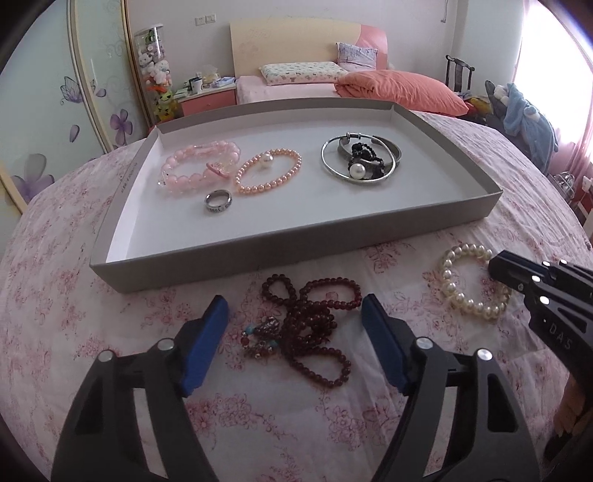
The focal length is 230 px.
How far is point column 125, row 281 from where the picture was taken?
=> 11.1 centimetres
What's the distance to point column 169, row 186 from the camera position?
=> 17.8 centimetres
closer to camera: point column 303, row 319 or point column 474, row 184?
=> Point column 303, row 319
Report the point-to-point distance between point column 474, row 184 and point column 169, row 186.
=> 29.3 centimetres
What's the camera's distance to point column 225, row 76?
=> 152.6 centimetres
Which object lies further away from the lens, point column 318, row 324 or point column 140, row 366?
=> Point column 318, row 324
